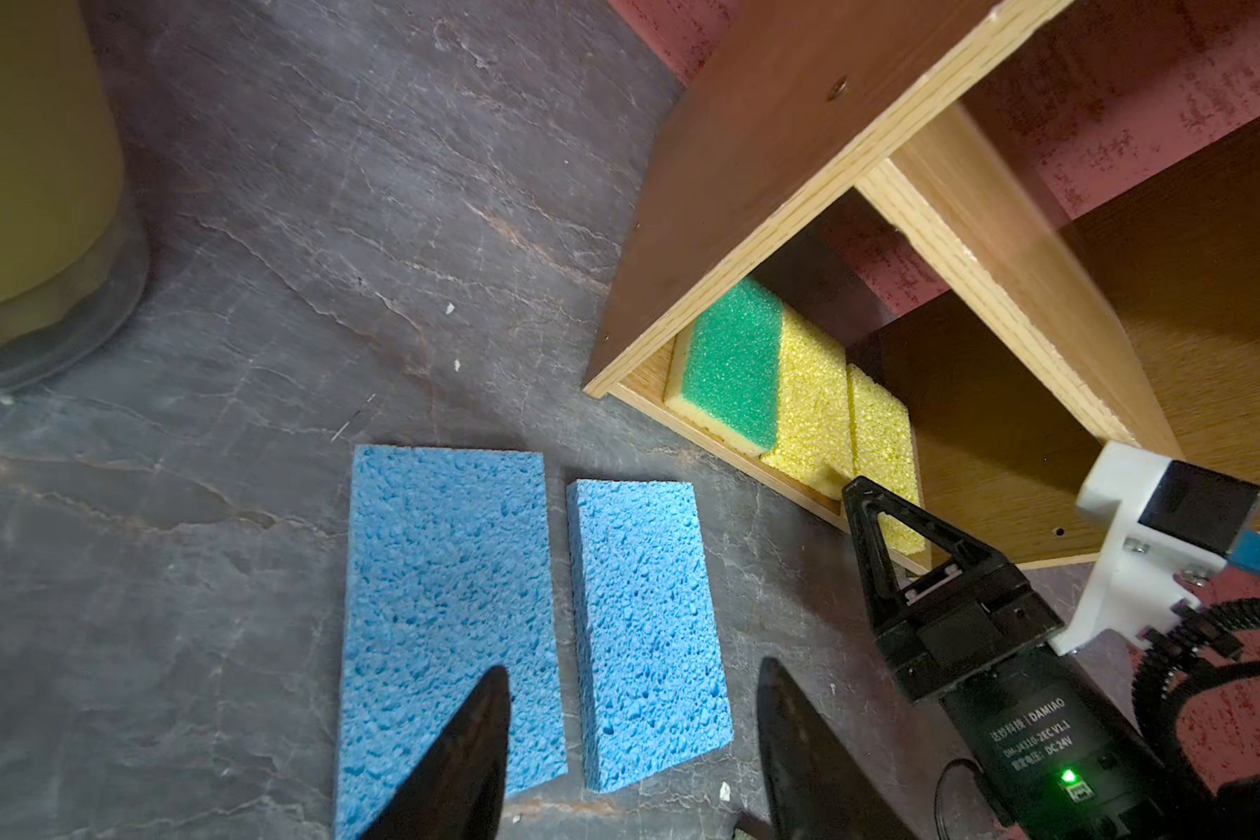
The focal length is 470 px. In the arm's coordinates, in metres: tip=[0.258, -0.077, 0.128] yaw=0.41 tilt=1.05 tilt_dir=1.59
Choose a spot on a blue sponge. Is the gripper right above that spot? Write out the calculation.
Blue sponge: pixel (650, 660)
Spot straight below the gripper: (453, 684)
Gap right in the picture ≈ 0.084 m
Gap up in the picture ≈ 0.008 m
Picture right, in the arm's axes = (cos(yaw), sin(yaw)) = (cos(0.41), sin(0.41)) = (0.917, 0.399)
Picture up, in the arm's axes = (-sin(yaw), cos(yaw)) = (-0.399, 0.917)
Move = gap right × picture right + gap up × picture up = 0.084 × (0.917, 0.399) + 0.008 × (-0.399, 0.917) = (0.074, 0.041) m
New position = tip + move = (0.258, -0.077) + (0.074, 0.041) = (0.332, -0.036) m
Distance to move = √(0.074² + 0.041²) = 0.085 m
Lined up (within 0.02 m)? 0.085 ≥ 0.02, so no
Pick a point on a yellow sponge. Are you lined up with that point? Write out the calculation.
Yellow sponge: pixel (814, 450)
Spot straight below the gripper: (453, 684)
Gap right in the picture ≈ 0.201 m
Gap up in the picture ≈ 0.124 m
Picture right, in the arm's axes = (cos(yaw), sin(yaw)) = (cos(0.41), sin(0.41)) = (0.917, 0.399)
Picture up, in the arm's axes = (-sin(yaw), cos(yaw)) = (-0.399, 0.917)
Move = gap right × picture right + gap up × picture up = 0.201 × (0.917, 0.399) + 0.124 × (-0.399, 0.917) = (0.135, 0.194) m
New position = tip + move = (0.258, -0.077) + (0.135, 0.194) = (0.393, 0.117) m
Distance to move = √(0.135² + 0.194²) = 0.236 m
Lined up (within 0.02 m)? 0.236 ≥ 0.02, so no
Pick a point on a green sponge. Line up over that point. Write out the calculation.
Green sponge: pixel (725, 360)
Spot straight below the gripper: (453, 684)
Gap right in the picture ≈ 0.121 m
Gap up in the picture ≈ 0.158 m
Picture right, in the arm's axes = (cos(yaw), sin(yaw)) = (cos(0.41), sin(0.41)) = (0.917, 0.399)
Picture up, in the arm's axes = (-sin(yaw), cos(yaw)) = (-0.399, 0.917)
Move = gap right × picture right + gap up × picture up = 0.121 × (0.917, 0.399) + 0.158 × (-0.399, 0.917) = (0.048, 0.193) m
New position = tip + move = (0.258, -0.077) + (0.048, 0.193) = (0.306, 0.116) m
Distance to move = √(0.048² + 0.193²) = 0.199 m
Lined up before moving (within 0.02 m)? 0.199 ≥ 0.02, so no
